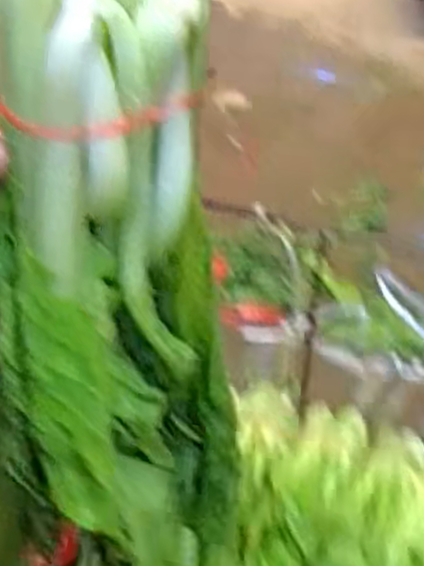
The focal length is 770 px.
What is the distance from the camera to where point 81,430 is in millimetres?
284

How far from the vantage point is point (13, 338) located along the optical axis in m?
0.286

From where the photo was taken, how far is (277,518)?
0.739 m

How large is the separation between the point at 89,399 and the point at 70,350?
0.019 metres

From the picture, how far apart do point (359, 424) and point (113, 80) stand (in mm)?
739

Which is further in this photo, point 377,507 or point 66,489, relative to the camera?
point 377,507

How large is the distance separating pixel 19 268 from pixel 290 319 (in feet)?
2.011

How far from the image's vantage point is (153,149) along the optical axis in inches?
10.50

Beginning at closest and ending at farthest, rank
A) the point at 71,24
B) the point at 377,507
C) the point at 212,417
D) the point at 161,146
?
the point at 71,24 < the point at 161,146 < the point at 212,417 < the point at 377,507

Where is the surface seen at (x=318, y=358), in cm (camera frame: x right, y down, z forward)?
(11.5, 8.0, 84.3)

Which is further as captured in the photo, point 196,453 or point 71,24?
point 196,453

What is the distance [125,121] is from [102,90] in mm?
15

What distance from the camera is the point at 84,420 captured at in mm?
283

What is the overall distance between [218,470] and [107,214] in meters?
0.150

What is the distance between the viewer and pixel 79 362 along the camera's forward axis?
279 mm

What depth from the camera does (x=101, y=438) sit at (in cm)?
28.4

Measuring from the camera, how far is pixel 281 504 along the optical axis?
753 millimetres

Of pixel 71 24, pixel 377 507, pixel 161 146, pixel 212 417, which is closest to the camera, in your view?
pixel 71 24

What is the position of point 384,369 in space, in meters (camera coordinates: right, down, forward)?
(0.188, 0.093, 0.851)

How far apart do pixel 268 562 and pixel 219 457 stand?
0.391m

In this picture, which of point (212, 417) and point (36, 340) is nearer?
point (36, 340)

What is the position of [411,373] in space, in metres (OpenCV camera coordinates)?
(0.208, 0.094, 0.815)

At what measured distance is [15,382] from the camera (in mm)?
295
